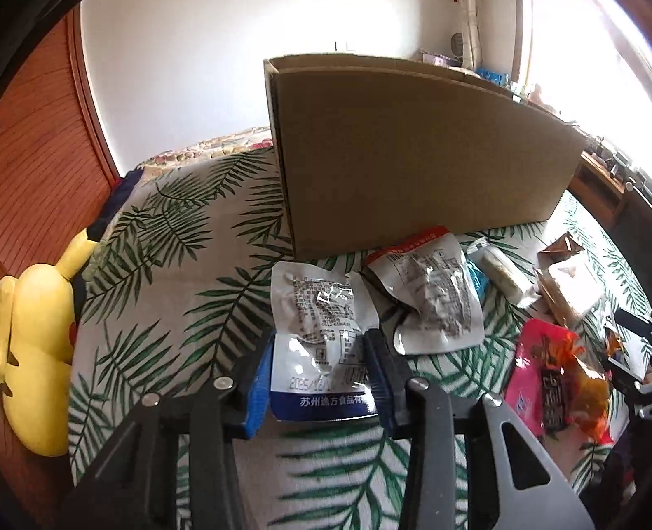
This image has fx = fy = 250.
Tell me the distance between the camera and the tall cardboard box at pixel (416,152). Roughly 120 millimetres
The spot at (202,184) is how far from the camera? Roughly 249 millimetres
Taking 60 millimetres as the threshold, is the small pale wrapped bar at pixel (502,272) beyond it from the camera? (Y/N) Y
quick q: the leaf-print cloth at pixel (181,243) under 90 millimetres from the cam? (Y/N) N
